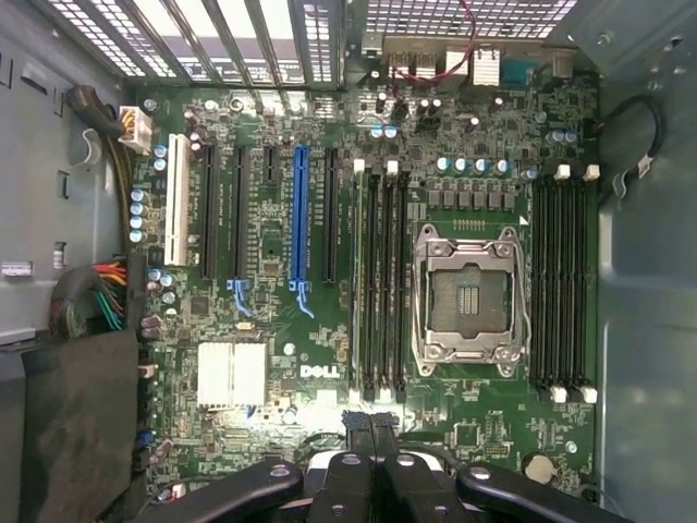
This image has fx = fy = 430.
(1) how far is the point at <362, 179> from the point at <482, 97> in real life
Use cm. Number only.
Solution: 10.6
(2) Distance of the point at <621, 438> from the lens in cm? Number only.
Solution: 27.4
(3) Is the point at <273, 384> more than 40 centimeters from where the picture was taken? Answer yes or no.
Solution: No
